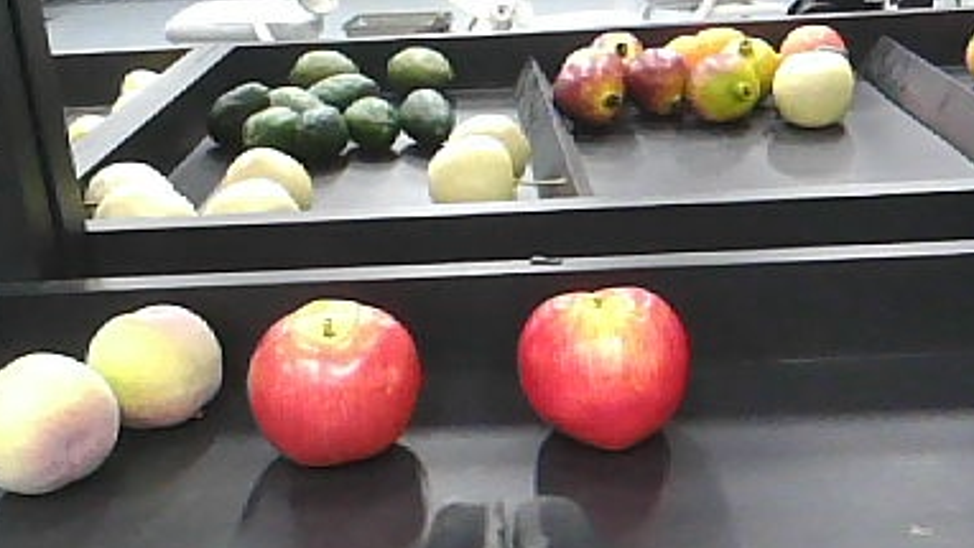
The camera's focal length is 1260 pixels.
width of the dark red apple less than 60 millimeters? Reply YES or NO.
NO

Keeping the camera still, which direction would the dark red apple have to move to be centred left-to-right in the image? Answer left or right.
right

